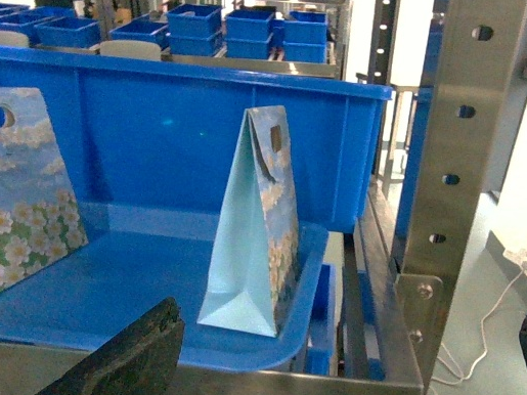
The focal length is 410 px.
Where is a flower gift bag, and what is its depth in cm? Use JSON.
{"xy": [25, 201], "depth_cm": 34.8}
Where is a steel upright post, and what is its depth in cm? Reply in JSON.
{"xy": [470, 149], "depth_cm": 28.8}
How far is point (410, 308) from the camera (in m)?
0.350
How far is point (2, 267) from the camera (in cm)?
32.3
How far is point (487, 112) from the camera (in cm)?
27.6
